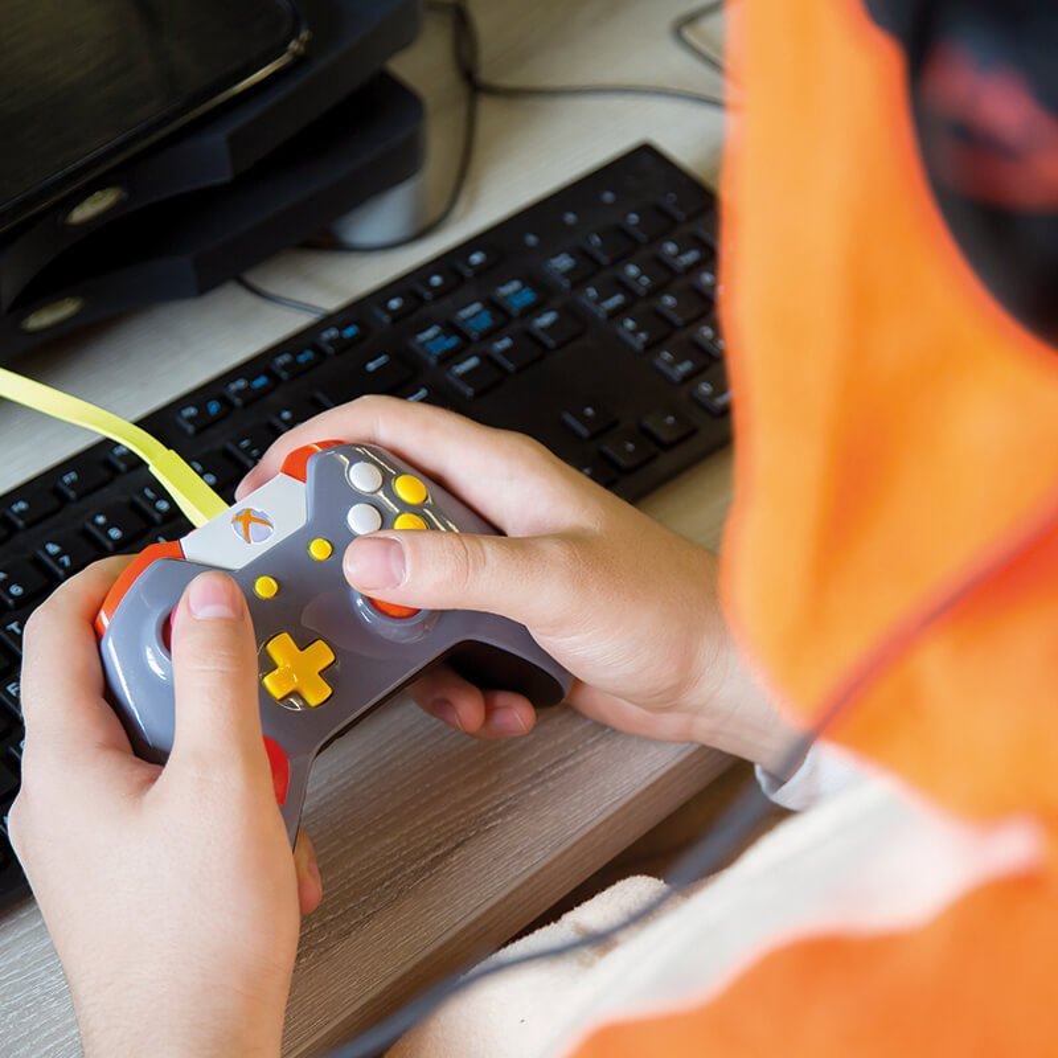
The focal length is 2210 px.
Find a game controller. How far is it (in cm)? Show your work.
Position in the image: (311, 611)
Edges: (101, 639), (521, 627)
Size in the image = sqrt((521 - 101)**2 + (639 - 627)**2) = 420 px
Actual size ~ 14.2 cm
Distance = focal length * actual size / size in the image = 2210 * 14.2 / 420 = 74.7 cm
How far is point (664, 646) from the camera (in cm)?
77.5
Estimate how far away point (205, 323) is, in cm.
91.7
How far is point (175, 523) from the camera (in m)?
0.805
